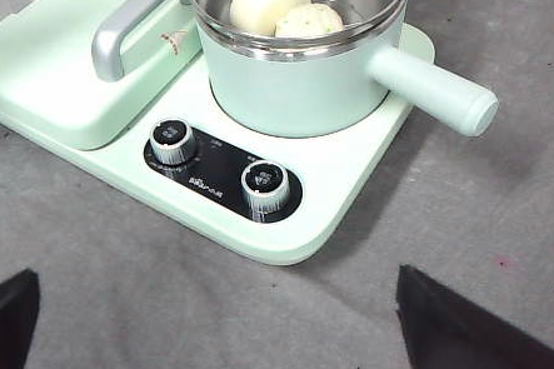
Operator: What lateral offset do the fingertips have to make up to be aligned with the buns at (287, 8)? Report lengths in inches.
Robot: About 2 inches to the right, I think.
